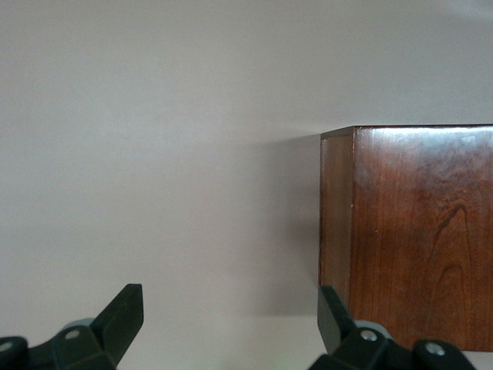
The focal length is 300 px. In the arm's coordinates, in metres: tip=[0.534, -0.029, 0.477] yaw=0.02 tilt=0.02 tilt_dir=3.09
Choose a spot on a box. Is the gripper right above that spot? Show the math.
Box: at (408, 231)
Going straight down, the gripper lands at: (249, 197)
Gap right in the picture ≈ 0.235 m
Gap up in the picture ≈ -0.028 m
Picture right, in the arm's axes = (cos(yaw), sin(yaw)) = (cos(0.02), sin(0.02)) = (1.000, 0.020)
Picture up, in the arm's axes = (-sin(yaw), cos(yaw)) = (-0.020, 1.000)
Move = gap right × picture right + gap up × picture up = 0.235 × (1.000, 0.020) + (-0.028) × (-0.020, 1.000) = (0.236, -0.023) m
Goal = tip + move = (0.534, -0.029) + (0.236, -0.023) = (0.770, -0.052) m
Length of the move = √(0.236² + (-0.023)²) = 0.237 m
Lined up (within 0.02 m)? 0.237 ≥ 0.02, so no
